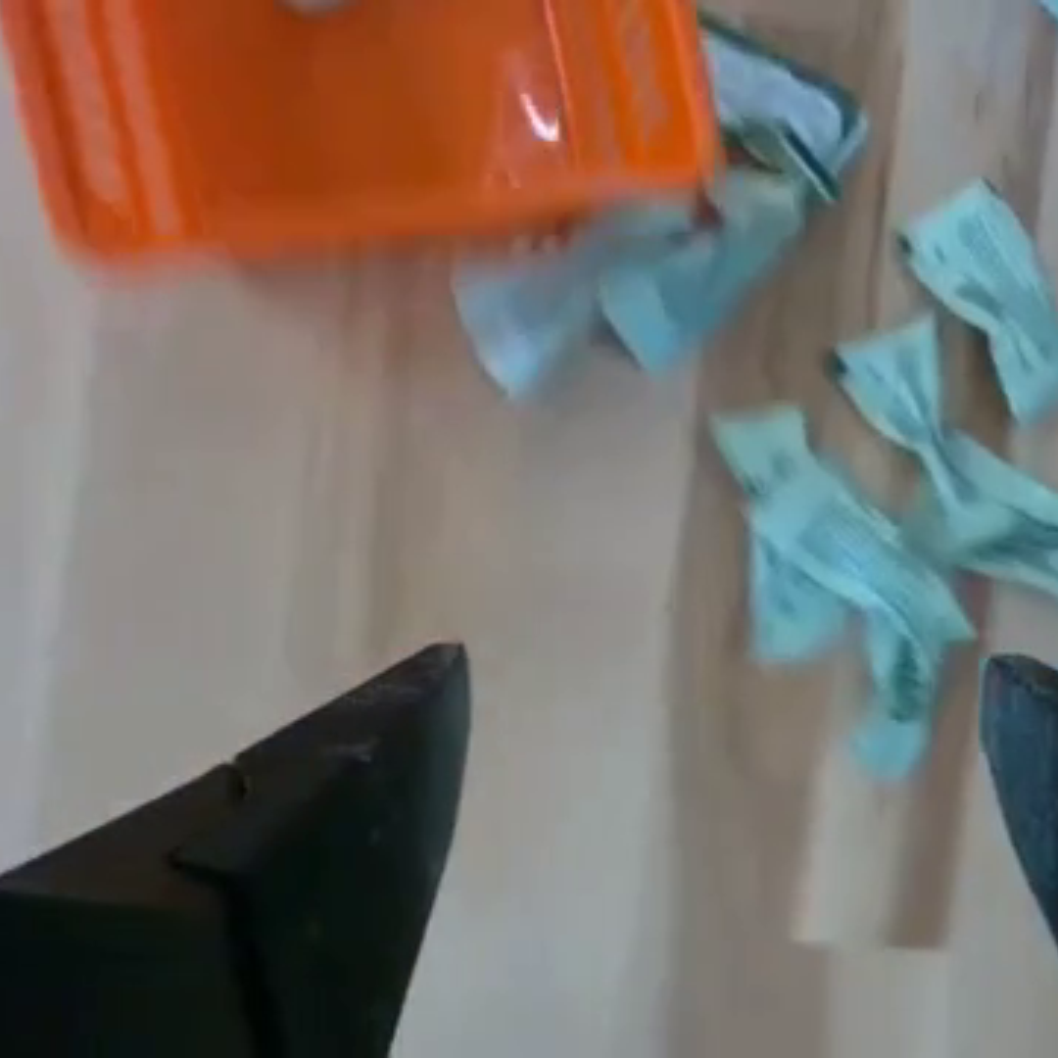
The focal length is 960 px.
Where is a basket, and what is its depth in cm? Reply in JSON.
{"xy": [254, 130], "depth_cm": 20.5}
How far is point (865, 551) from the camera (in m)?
0.227
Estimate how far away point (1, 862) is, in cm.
19.9
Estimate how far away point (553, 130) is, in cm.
22.1
